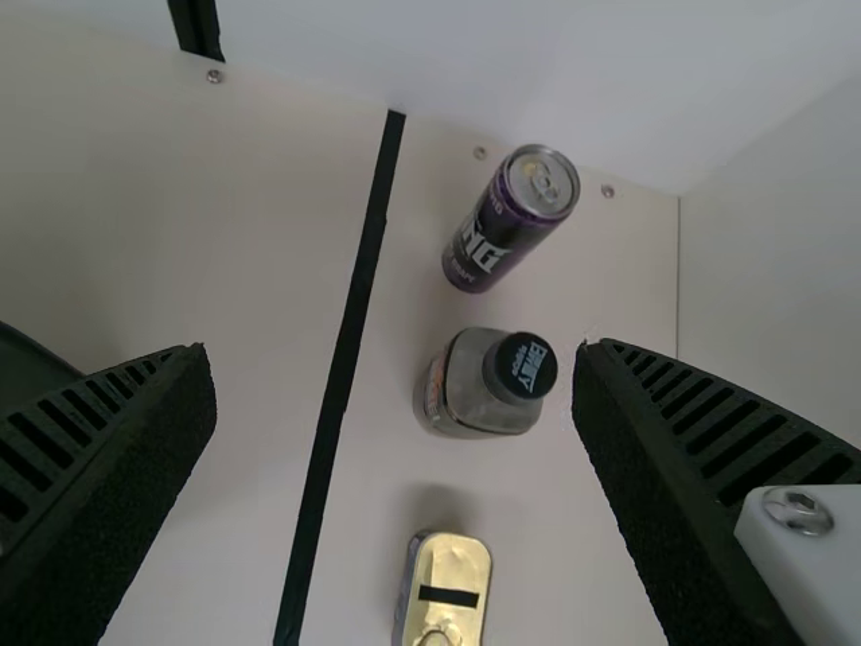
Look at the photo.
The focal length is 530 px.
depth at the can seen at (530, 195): 34.4 cm
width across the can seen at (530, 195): 5.1 cm
